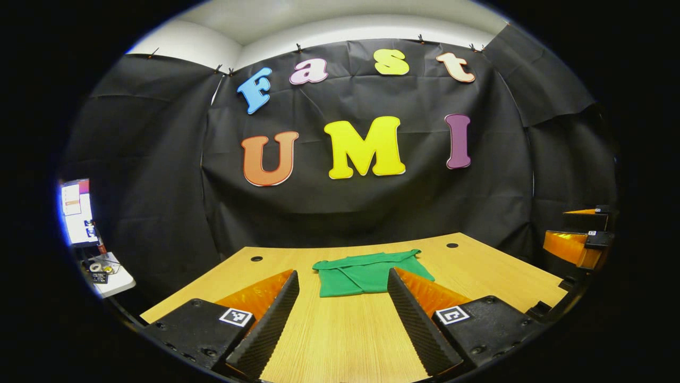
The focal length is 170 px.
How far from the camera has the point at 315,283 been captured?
17.96 inches

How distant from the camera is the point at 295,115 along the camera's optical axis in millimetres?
736

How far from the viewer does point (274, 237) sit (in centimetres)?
79.5

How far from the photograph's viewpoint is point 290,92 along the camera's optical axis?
0.713 m

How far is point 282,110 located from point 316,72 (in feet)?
1.017

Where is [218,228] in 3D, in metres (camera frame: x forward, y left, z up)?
(0.733, 0.654, -0.208)

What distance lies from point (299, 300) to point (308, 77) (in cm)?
107.3

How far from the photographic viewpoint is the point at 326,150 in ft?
2.455

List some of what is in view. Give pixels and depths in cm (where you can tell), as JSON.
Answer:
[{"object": "small white shelf", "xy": [120, 282]}, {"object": "lit screen", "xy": [78, 211]}, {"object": "green shirt", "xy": [366, 273], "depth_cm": 49.7}, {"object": "wooden table", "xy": [340, 340]}]

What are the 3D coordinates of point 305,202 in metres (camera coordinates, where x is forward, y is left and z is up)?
(0.761, 0.155, -0.044)

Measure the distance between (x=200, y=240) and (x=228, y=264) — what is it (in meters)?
0.280

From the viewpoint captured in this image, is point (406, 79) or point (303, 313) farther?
point (406, 79)

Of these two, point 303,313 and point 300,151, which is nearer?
point 303,313

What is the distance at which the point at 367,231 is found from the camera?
77.0 cm

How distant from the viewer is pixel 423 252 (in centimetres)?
56.6

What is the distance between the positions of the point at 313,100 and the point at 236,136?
45.5cm

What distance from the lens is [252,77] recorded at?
0.694 meters

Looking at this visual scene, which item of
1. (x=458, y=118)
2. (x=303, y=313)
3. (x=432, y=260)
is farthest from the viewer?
(x=458, y=118)
